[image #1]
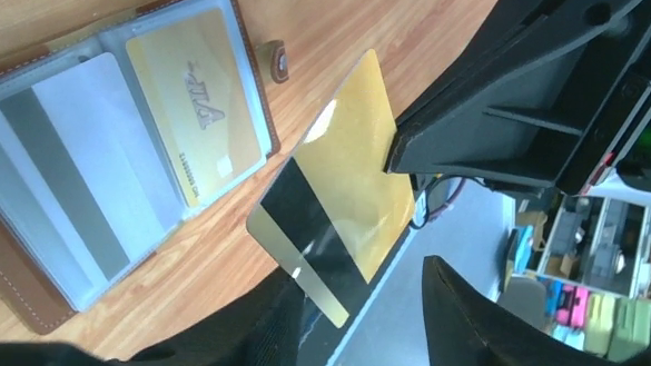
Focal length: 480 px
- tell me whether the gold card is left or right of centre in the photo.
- Left
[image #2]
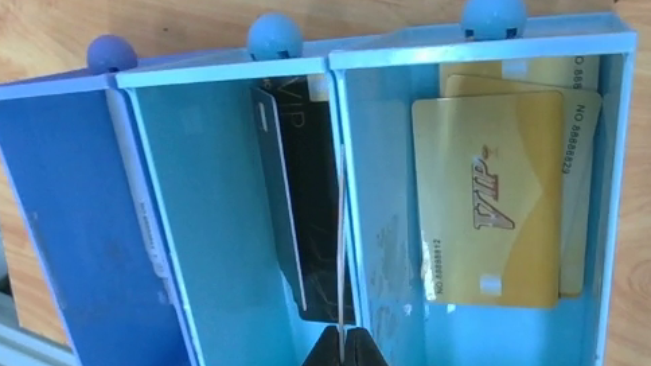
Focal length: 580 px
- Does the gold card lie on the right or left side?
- Right
